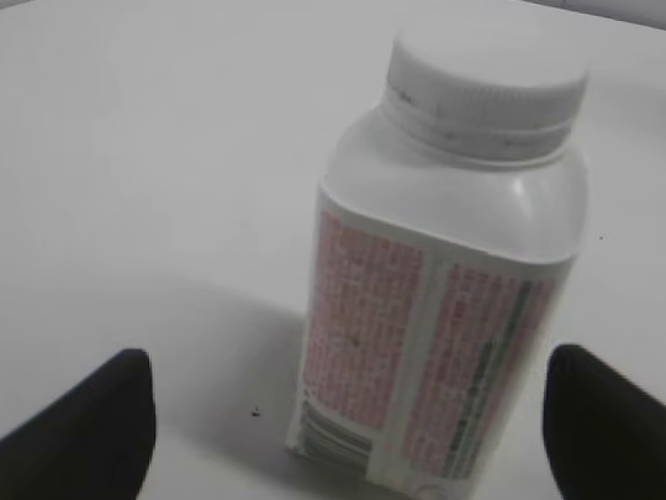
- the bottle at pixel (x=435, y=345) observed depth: 12.5 cm.
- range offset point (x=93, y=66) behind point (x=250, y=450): 19.9 cm.
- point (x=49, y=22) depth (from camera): 41.5 cm.
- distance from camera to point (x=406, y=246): 11.4 cm.
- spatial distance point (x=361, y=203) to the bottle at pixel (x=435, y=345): 3.4 cm.
